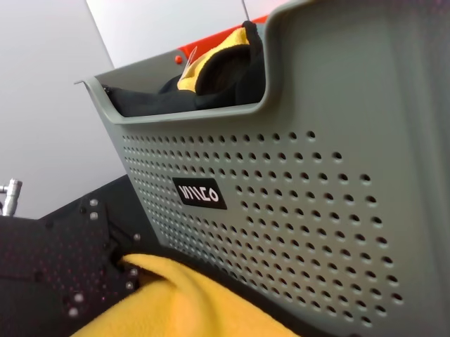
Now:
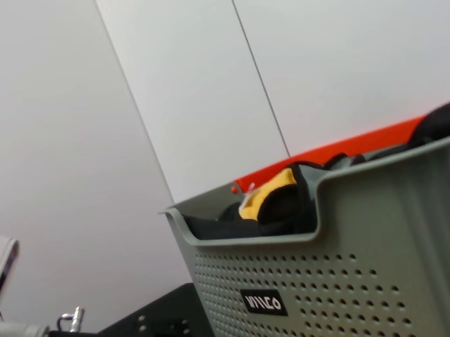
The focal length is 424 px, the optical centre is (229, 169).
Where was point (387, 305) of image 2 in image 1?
[352, 199]
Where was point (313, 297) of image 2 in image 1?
[257, 187]
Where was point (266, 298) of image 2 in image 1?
[201, 189]
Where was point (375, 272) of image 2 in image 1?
[339, 156]
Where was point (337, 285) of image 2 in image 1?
[287, 173]
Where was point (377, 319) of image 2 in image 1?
[337, 217]
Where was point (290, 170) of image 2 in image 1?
[243, 29]
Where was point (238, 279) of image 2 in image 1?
[170, 165]
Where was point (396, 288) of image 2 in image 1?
[368, 178]
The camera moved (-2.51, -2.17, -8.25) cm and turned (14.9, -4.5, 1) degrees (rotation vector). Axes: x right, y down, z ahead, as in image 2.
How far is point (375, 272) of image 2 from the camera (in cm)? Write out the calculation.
Match in image 1: (339, 156)
Lens distortion: small
Without the rotation = (339, 156) rotated by (-14.9, 4.5, -1) degrees = (380, 267)
Shift in x = 380 - 375 = 5 px, too small to triangulate
Depth ~ 25.6 cm
